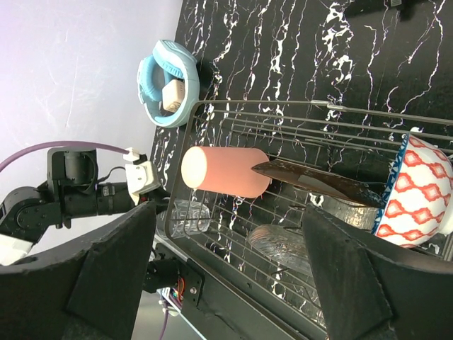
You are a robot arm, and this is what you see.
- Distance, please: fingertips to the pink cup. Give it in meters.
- The distance from the fingertips to the pink cup is 0.246 m.
